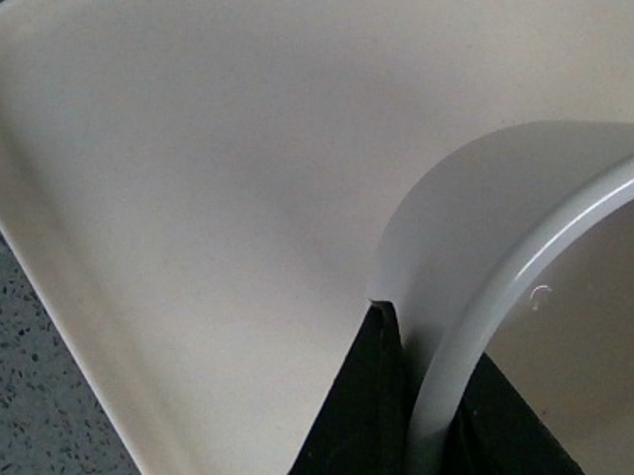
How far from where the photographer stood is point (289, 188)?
210 mm

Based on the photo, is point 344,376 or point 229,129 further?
point 229,129

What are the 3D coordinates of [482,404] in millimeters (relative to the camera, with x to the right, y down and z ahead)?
(19, 19, 77)

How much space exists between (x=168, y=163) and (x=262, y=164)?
0.097 ft

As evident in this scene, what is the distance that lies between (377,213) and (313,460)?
14.4 cm

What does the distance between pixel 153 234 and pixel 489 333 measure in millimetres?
155

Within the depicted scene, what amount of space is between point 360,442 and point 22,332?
171 mm

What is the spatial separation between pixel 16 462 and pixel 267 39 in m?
0.15

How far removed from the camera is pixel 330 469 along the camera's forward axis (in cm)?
6.8

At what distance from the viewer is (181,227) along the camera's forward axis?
0.21 metres

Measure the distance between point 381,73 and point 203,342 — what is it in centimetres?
10.0

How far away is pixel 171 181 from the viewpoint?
0.21 m

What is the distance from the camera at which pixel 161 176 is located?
21.2cm

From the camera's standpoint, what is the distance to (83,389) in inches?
8.40

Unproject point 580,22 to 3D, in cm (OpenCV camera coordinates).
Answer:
(8.4, -6.8, 20.6)

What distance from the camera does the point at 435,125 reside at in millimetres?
208

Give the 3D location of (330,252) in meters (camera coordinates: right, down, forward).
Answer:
(0.004, 0.004, 0.210)

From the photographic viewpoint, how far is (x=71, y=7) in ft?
0.69

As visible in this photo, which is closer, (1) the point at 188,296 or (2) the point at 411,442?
(2) the point at 411,442

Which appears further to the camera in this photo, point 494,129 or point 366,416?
point 494,129

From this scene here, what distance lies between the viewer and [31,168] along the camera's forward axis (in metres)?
0.21
